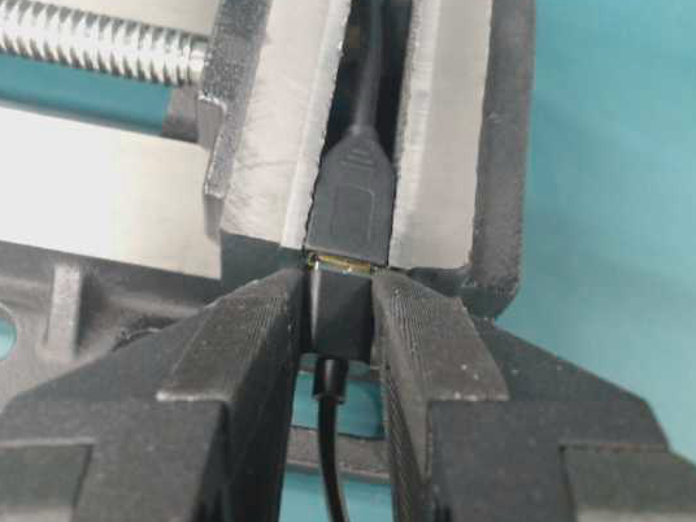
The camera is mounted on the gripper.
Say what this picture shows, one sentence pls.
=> A gripper holds a black cable plug up against a black connector that is clamped in a metal vise.
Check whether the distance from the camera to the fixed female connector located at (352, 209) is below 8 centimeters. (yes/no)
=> no
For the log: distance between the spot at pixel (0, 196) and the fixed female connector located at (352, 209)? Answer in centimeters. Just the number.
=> 8
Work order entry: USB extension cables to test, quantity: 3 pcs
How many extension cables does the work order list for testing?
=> 3 pcs
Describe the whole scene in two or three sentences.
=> A metal vise with a threaded screw clamps a black cable connector between its jaws. Two dark gripper fingers come in from the bottom, holding another black plug with its cable hanging down, lined up end to end with the clamped one. Everything sits over a plain teal background.
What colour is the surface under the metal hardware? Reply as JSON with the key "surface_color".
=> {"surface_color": "teal"}
